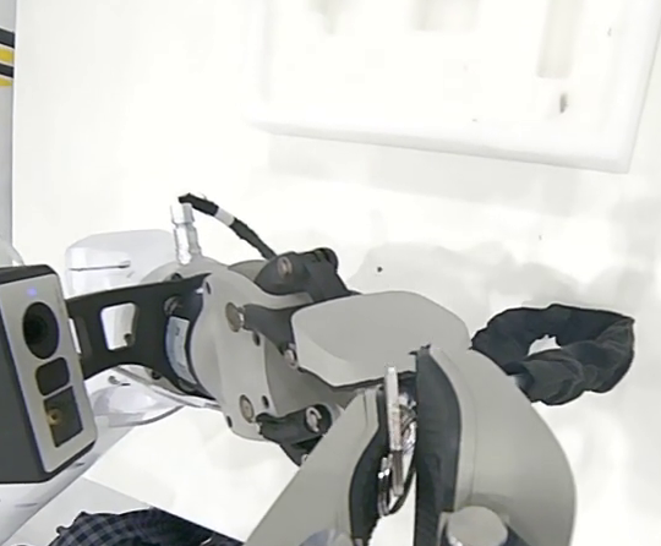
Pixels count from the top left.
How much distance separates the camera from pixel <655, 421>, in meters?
approx. 0.377 m

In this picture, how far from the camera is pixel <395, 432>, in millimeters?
approx. 114 mm

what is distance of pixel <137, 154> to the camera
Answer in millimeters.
approx. 624 mm

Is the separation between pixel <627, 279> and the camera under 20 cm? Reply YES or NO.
NO

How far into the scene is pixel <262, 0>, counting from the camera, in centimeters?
approx. 50.8 cm

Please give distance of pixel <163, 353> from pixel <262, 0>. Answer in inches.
approx. 13.2 in

